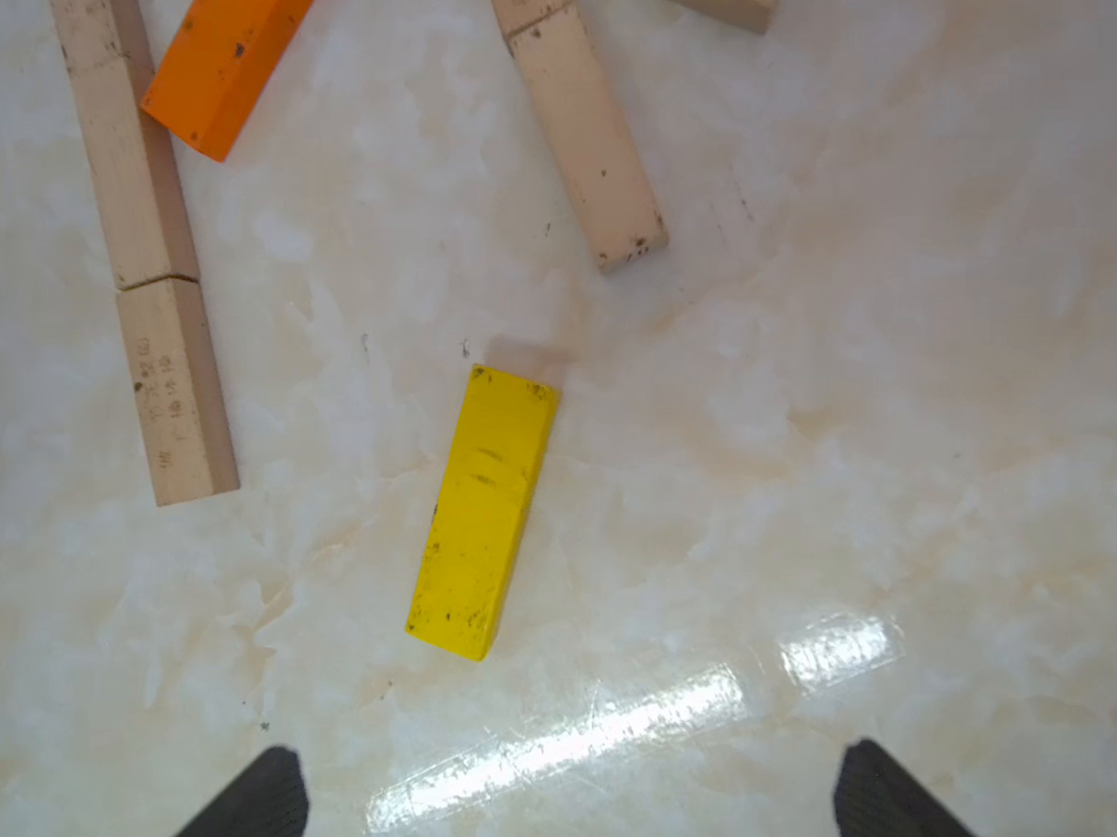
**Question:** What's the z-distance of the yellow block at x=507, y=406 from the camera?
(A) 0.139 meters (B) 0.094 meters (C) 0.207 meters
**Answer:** C

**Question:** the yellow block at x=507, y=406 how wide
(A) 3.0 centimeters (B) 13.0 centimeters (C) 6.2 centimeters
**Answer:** A

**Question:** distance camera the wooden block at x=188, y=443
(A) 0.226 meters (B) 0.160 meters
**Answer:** A

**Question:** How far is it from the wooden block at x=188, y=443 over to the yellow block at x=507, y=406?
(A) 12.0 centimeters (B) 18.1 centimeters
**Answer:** A

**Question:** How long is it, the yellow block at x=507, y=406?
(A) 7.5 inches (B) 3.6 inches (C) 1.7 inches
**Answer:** B

